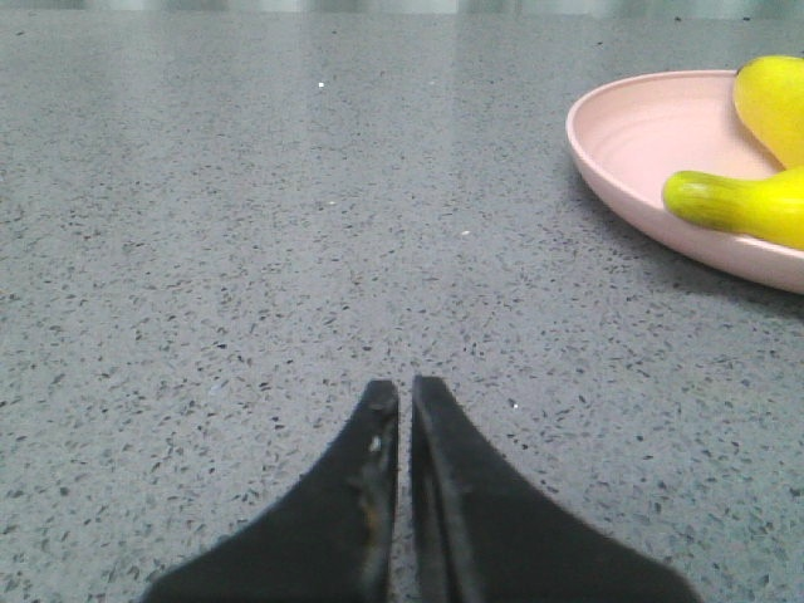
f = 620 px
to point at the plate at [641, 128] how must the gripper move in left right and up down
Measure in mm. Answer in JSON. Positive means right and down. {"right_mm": 129, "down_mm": -30}
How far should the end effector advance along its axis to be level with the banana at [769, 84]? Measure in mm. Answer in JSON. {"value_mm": 207}
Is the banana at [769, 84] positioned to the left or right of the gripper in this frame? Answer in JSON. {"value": "right"}
